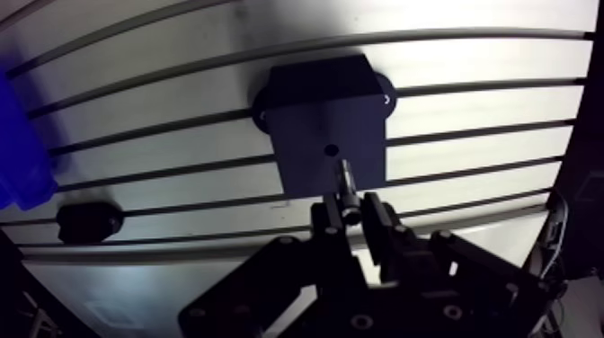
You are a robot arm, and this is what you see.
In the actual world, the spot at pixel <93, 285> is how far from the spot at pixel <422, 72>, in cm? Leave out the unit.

52.9

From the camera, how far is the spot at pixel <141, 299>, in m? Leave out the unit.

0.476

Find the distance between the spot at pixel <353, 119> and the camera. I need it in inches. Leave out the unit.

8.3

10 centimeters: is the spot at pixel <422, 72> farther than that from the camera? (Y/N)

Y.

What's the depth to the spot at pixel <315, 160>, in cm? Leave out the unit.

23.0

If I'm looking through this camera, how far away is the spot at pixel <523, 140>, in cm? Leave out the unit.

29.8

